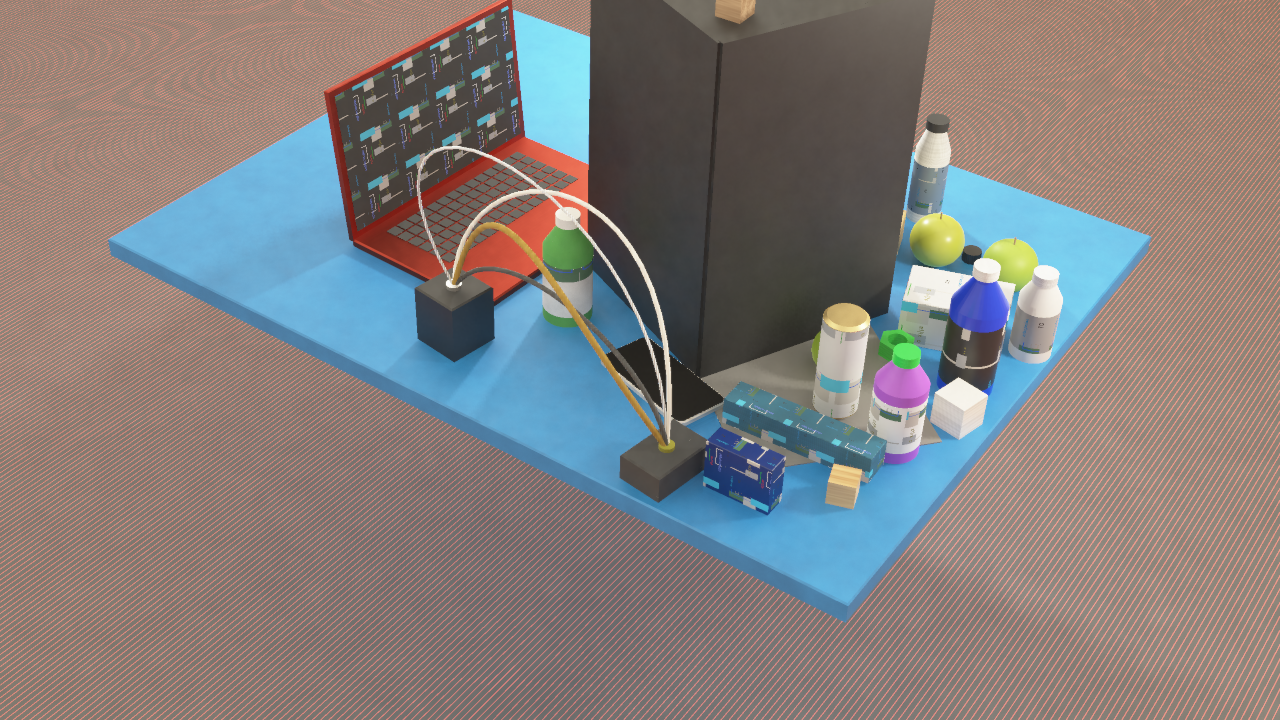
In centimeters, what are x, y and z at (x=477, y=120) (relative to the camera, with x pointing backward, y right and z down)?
(-230.9, -22.4, -33.0)

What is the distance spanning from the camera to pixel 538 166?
233.9 centimetres

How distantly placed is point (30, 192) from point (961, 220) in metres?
2.058

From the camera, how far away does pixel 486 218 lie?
2.232 metres

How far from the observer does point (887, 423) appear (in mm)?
1854

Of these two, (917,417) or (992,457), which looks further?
(992,457)

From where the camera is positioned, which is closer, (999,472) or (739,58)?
(739,58)

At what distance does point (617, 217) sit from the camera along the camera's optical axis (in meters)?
2.056

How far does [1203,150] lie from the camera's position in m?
3.730

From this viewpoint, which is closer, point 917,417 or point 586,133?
point 917,417

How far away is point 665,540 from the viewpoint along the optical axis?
2704mm

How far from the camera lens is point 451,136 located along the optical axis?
227.6 centimetres

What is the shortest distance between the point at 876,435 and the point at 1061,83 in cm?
232.3

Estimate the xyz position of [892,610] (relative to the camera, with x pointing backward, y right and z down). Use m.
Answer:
(-2.598, 0.391, 0.388)

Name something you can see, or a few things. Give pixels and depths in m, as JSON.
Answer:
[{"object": "bottle", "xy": [929, 169], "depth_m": 2.224}, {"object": "can", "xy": [840, 360], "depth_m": 1.887}]

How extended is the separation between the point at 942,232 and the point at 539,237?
52.3cm

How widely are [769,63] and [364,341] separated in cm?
61.3

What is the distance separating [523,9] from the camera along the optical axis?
13.676ft
